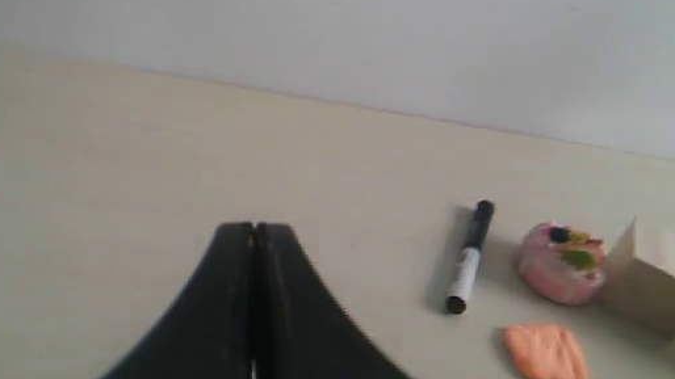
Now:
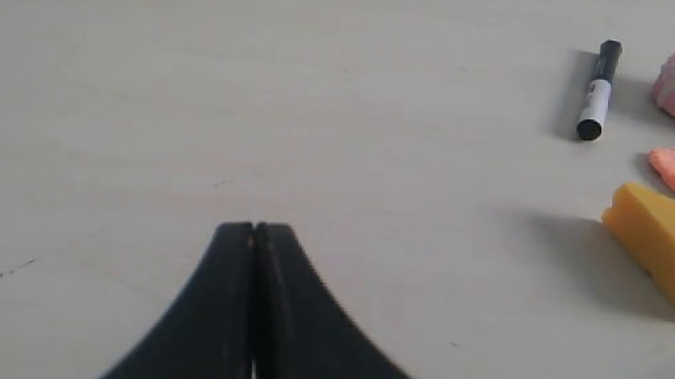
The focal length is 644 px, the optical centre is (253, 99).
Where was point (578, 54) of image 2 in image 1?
[458, 209]
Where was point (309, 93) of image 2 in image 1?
hidden
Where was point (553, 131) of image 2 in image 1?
[425, 302]
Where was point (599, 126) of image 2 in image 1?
[464, 303]
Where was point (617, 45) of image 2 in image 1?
[491, 206]
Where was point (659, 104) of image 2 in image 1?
[520, 272]
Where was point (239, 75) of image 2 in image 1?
[148, 237]
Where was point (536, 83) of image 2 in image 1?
[417, 245]
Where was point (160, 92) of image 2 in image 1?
[70, 261]
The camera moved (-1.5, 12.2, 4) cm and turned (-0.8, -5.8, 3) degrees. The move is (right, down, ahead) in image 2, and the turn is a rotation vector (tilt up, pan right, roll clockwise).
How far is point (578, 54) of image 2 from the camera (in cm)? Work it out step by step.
Same point in image 1: (458, 209)
Lens distortion: small
Corrected for the turn = (458, 209) rotated by (0.8, 5.8, -3) degrees = (537, 191)
Disparity in y = 191 - 54 = 137 px
Pixels from centre = 191 - 99 = 92 px
Depth = (focal length * move down - pixels from centre * move ahead) / disparity = (644 * 12.2 - 92 * 4) / 137 = (7856.8 - 368) / 137 = 7488.8 / 137 = 54.7 cm
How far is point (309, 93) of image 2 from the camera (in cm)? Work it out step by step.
Same point in image 1: hidden, so can't triangulate
Depth: about 46.3 cm
